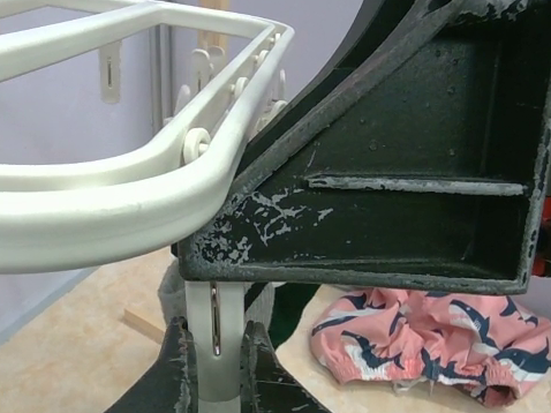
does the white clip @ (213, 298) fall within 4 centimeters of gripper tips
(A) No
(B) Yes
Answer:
B
